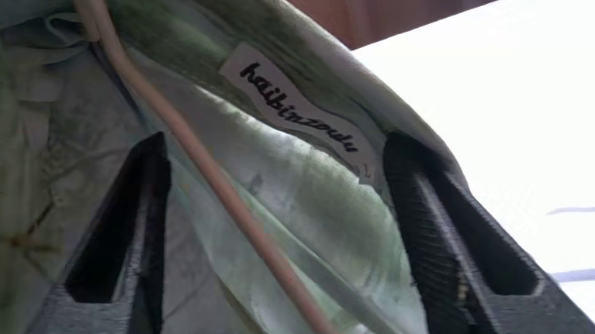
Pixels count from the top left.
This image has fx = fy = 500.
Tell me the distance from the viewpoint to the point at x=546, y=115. 54.2 cm.
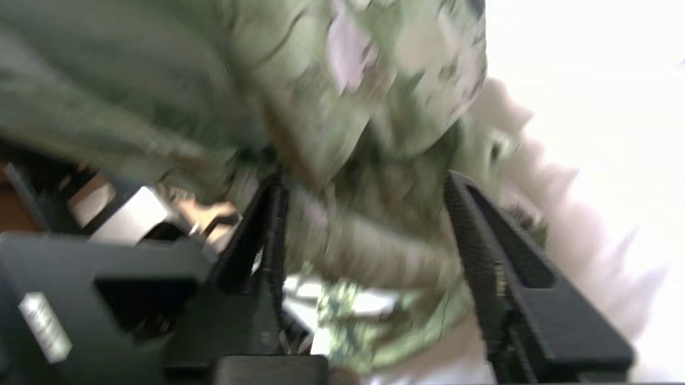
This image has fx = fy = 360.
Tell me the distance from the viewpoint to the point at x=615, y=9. 30.0 cm.
